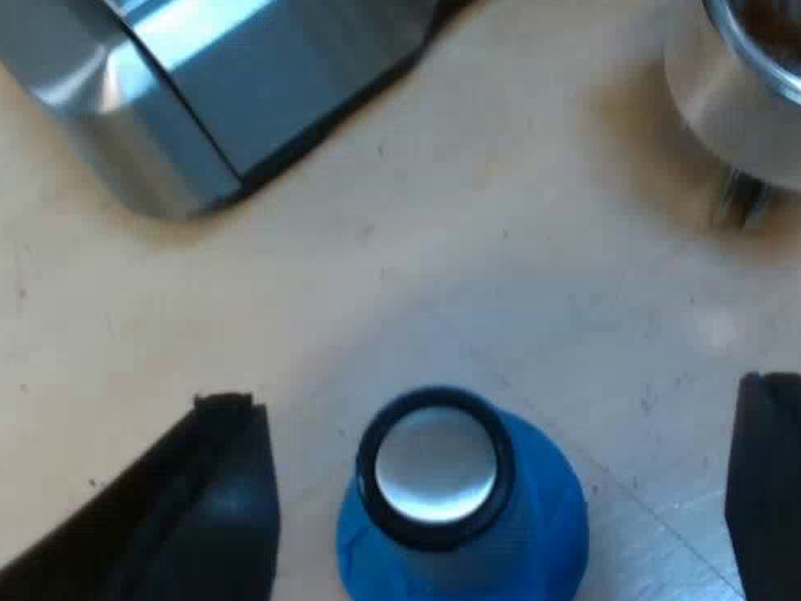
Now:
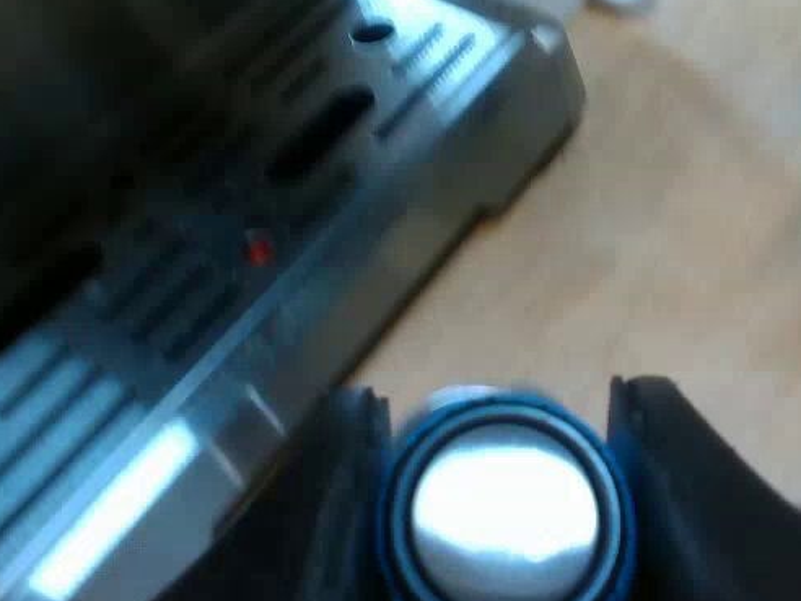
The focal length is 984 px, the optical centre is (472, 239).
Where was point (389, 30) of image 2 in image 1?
out of view
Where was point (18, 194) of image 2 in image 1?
out of view
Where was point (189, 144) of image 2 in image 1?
out of view
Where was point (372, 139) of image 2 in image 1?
out of view
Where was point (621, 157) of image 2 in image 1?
out of view
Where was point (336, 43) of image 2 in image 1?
out of view
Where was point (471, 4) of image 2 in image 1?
out of view
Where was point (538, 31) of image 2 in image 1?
out of view
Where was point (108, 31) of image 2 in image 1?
out of view
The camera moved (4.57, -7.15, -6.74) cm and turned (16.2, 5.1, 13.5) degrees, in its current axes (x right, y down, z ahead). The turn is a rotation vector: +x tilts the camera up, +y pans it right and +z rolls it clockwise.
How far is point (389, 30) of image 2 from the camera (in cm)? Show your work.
Match in image 1: out of view, so can't triangulate
Depth ≈ 41.1 cm
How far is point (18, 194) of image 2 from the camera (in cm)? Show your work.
Match in image 1: out of view, so can't triangulate
Depth ≈ 36.3 cm
